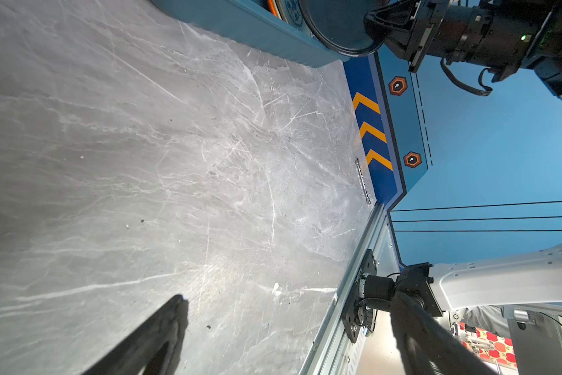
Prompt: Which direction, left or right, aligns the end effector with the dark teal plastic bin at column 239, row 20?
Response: Left, no doubt.

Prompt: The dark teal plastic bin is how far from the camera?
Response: The camera is 208 millimetres from the dark teal plastic bin.

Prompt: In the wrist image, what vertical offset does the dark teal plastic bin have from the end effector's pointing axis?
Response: It's 130 millimetres up.

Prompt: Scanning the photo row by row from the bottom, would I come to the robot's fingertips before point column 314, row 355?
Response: No.

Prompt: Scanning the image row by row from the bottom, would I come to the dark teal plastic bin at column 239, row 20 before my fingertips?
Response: No.

